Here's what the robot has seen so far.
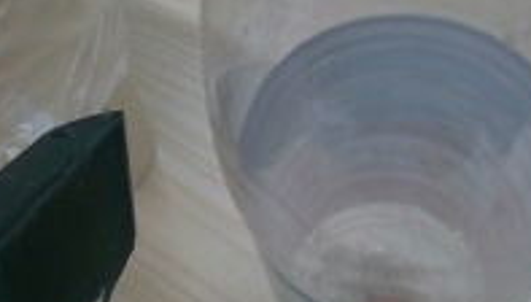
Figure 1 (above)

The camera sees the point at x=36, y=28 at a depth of 159 mm.
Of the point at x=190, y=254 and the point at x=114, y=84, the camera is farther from the point at x=190, y=254.
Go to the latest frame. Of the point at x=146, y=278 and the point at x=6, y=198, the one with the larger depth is the point at x=146, y=278.
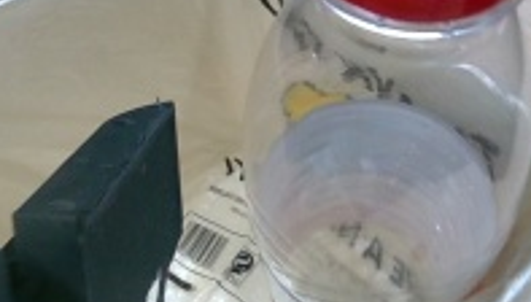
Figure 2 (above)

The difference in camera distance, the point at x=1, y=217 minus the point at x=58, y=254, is 163 mm.
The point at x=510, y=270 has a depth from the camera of 125 mm.
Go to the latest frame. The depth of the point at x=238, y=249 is 282 mm.
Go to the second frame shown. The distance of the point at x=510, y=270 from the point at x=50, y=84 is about 161 mm.
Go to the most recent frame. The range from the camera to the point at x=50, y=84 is 210 mm.
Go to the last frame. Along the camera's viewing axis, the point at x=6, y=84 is 199 mm out.
